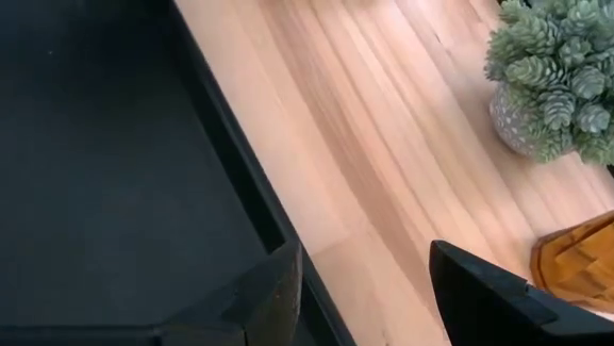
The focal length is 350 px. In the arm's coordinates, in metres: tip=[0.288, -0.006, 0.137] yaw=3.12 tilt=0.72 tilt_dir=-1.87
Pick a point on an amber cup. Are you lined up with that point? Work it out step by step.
Amber cup: pixel (607, 262)
Spot straight below the gripper: (303, 287)
Gap right in the image ≈ 0.207 m
Gap up in the image ≈ 0.015 m
Image right, in the arm's axes = (cos(yaw), sin(yaw)) = (cos(3.12), sin(3.12)) = (-1.000, 0.022)
Image up, in the arm's axes = (-sin(yaw), cos(yaw)) = (-0.022, -1.000)
Move = gap right · image right + gap up · image up = 0.207 · (-1.000, 0.022) + 0.015 · (-0.022, -1.000) = (-0.207, -0.010) m
Goal = tip + move = (0.288, -0.006) + (-0.207, -0.010) = (0.081, -0.016) m
Distance to move = √((-0.207)² + (-0.010)²) = 0.207 m
Lined up (within 0.02 m)? 0.207 ≥ 0.02, so no
